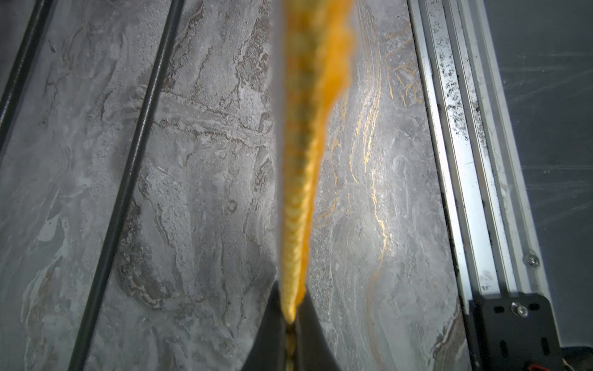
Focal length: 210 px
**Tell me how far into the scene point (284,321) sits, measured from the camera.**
Somewhere near 2.7 inches.

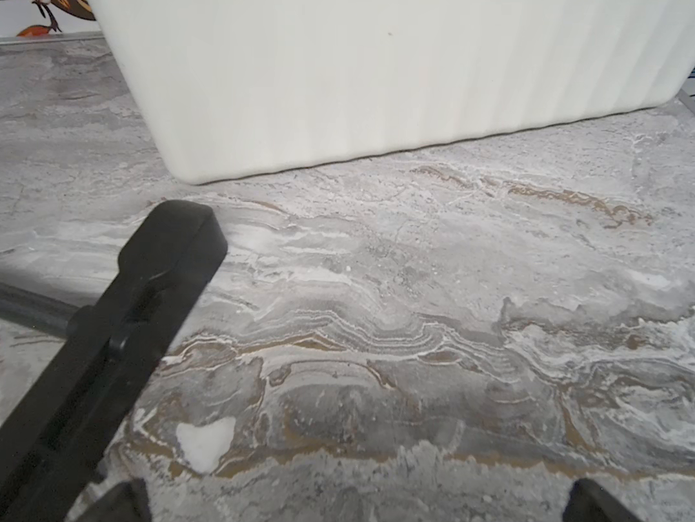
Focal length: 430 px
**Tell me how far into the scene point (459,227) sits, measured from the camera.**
Somewhere near 8.6 inches.

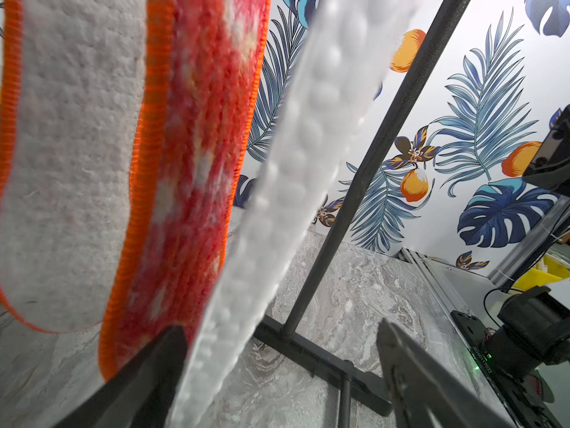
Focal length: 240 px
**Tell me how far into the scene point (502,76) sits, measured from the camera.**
Somewhere near 19.9 inches.

